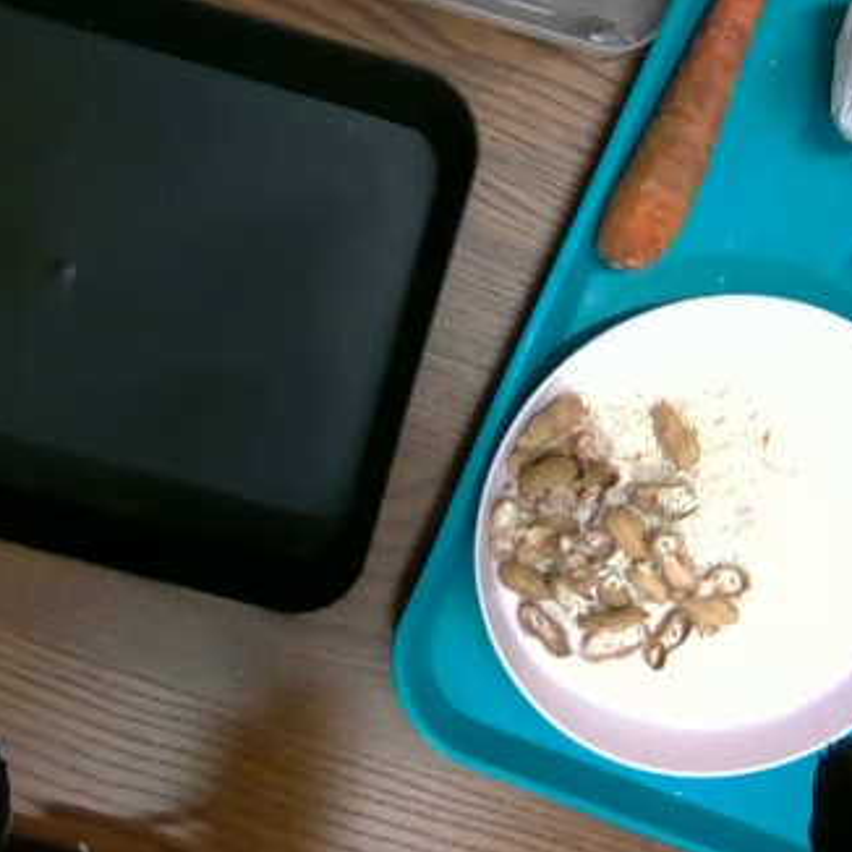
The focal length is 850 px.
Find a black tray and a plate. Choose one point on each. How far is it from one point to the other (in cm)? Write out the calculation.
Black tray: at (19, 241), depth ≈ 30.5 cm
Plate: at (832, 490), depth ≈ 32.8 cm
Difference in the image plane ≈ 31.7 cm
Depth difference = 32.8 - 30.5 = 2.3 cm
Distance = sqrt(difference in the image plane^2 + depth difference^2) = sqrt(31.7^2 + 2.3^2) = 31.8 cm
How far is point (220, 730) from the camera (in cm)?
34.4
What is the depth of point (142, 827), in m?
0.35
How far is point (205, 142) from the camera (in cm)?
30.1
